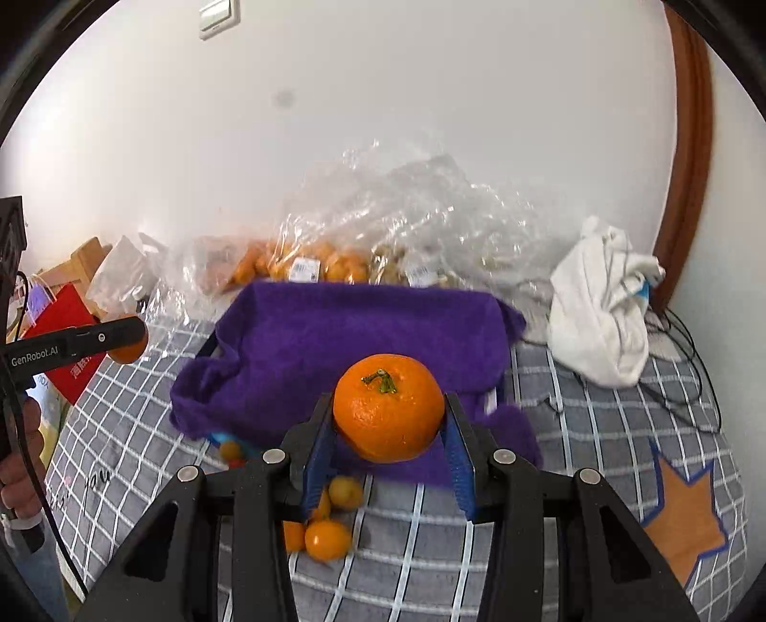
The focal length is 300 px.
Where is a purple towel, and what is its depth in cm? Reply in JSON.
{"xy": [288, 339], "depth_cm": 34.3}
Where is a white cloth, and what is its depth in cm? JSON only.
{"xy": [597, 329], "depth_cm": 23.7}
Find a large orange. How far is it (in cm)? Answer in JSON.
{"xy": [389, 400], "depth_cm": 9.2}
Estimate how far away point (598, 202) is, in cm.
37.0
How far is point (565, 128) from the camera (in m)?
0.311
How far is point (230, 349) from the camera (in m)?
0.312
